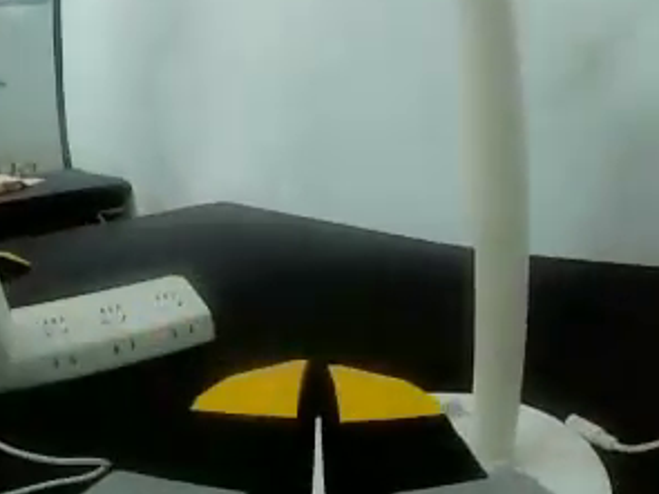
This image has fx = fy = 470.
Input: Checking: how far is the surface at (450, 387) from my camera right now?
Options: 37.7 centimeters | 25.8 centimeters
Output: 25.8 centimeters
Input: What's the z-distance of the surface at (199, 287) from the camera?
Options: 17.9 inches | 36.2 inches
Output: 17.9 inches
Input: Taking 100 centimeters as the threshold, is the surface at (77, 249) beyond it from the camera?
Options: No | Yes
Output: No
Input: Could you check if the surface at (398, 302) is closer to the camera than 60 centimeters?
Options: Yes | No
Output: Yes
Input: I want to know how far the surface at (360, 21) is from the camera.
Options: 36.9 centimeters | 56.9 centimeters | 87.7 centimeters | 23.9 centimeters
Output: 56.9 centimeters
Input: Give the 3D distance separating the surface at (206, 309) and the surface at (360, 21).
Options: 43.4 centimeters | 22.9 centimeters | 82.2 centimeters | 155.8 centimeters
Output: 43.4 centimeters
